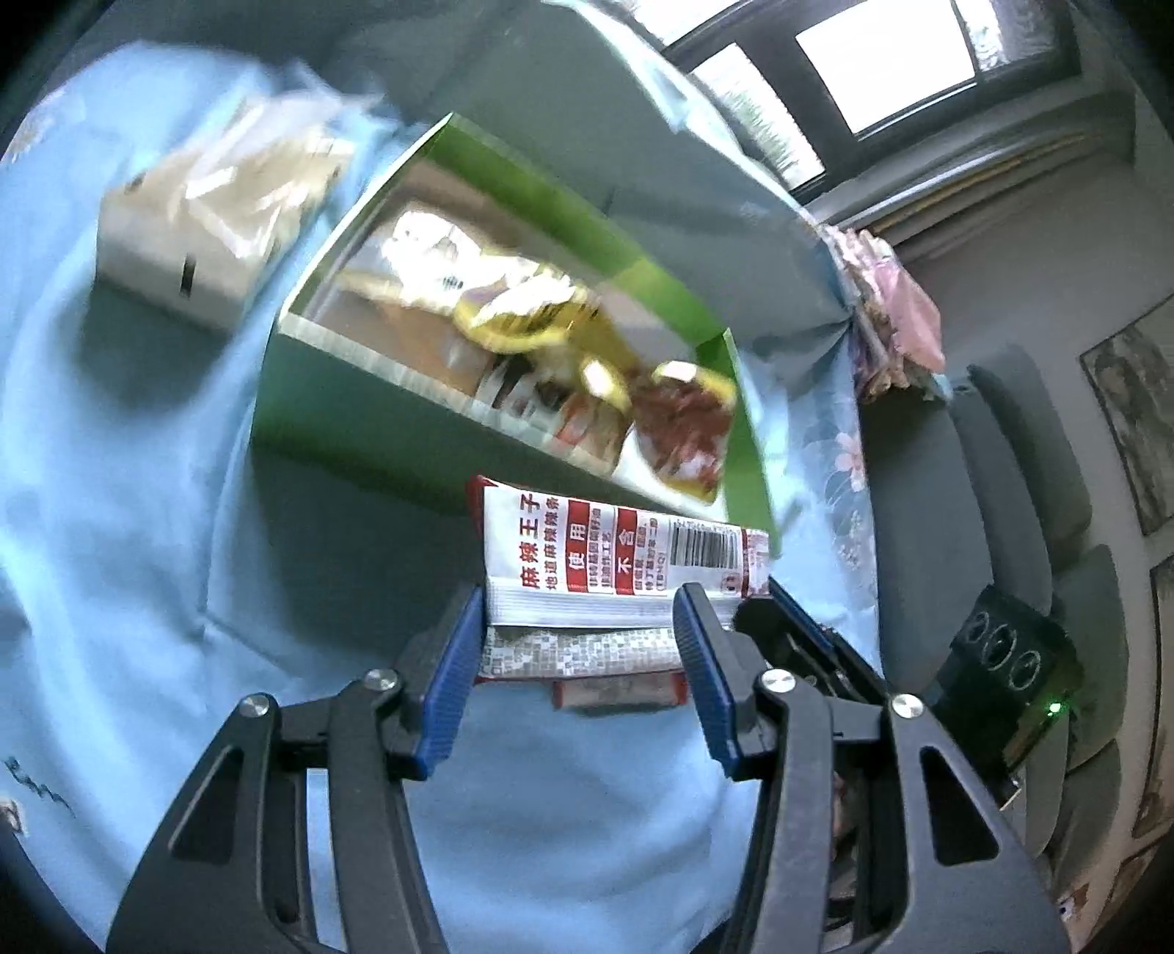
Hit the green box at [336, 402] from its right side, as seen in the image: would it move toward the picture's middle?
No.
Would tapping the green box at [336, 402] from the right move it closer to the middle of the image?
No.
